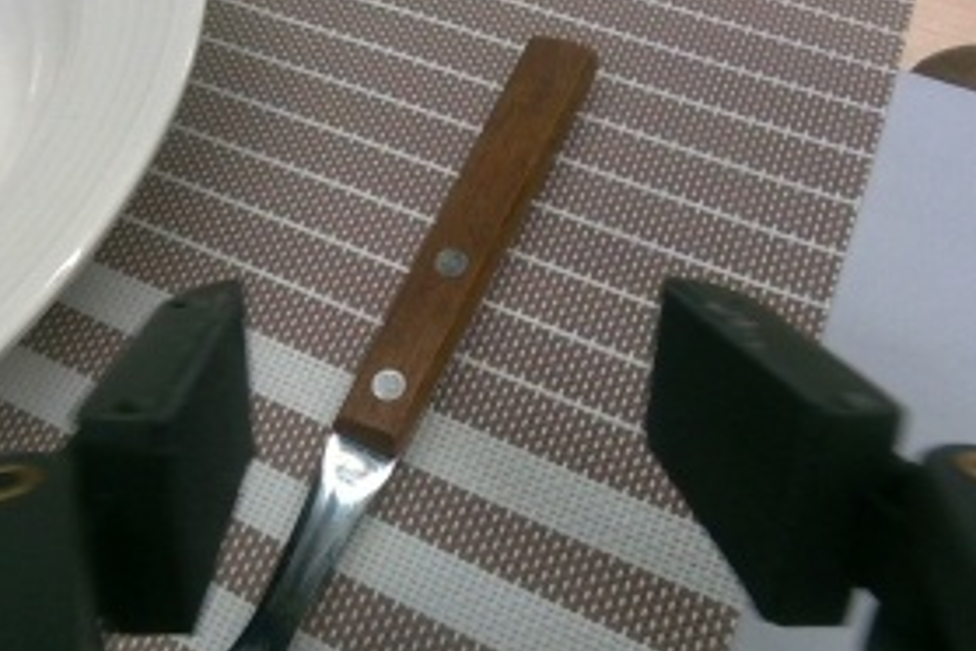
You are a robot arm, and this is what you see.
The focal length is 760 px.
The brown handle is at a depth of 6 inches.
